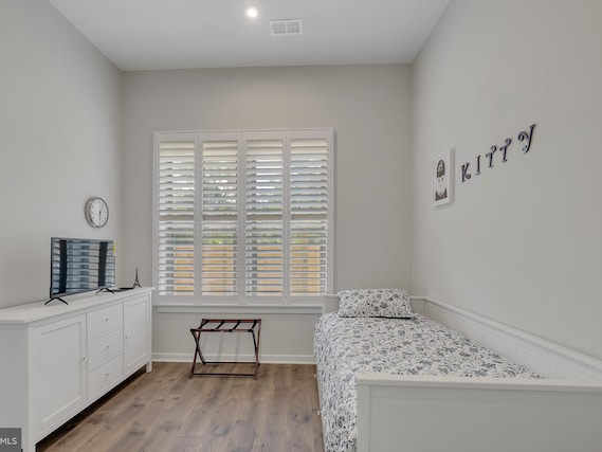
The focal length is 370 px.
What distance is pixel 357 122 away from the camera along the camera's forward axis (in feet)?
12.6

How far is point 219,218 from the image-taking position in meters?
3.83

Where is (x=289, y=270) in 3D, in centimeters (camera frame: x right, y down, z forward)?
(-12, 45, 377)

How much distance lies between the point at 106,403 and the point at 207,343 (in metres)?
1.14

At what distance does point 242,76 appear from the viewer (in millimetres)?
3866

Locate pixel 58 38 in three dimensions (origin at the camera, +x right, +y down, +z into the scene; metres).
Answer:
(-1.92, -1.48, 2.88)

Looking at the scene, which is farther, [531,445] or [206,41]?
[206,41]

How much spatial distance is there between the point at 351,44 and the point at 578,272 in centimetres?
275

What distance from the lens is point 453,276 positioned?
2.81m

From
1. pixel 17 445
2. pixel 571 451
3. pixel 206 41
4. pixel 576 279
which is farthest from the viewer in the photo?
pixel 206 41

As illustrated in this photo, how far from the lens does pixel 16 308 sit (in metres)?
2.28

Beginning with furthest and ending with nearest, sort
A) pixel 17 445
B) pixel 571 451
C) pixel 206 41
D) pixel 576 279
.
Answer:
pixel 206 41
pixel 17 445
pixel 576 279
pixel 571 451

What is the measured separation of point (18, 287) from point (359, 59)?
3.49 metres

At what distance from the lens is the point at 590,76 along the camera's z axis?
1467 millimetres

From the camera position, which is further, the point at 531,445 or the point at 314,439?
the point at 314,439

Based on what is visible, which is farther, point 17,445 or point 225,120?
point 225,120

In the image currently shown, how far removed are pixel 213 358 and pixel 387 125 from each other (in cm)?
298

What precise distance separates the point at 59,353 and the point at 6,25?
7.01ft

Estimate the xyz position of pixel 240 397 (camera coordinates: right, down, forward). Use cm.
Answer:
(-48, 137, 296)

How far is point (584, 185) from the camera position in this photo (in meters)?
1.50

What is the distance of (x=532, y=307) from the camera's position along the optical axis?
1840mm

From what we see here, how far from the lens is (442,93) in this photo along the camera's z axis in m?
3.01

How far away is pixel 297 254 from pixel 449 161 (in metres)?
1.68
